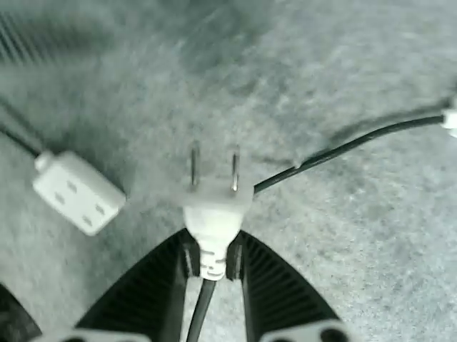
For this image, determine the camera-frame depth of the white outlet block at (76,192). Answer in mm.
199 millimeters.
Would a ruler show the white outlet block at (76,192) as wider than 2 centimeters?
Yes.
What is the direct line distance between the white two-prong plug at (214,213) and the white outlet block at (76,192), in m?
0.131 meters.
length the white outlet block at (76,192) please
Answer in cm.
6.0 centimeters.
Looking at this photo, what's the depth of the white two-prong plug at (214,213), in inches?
4.2 inches.
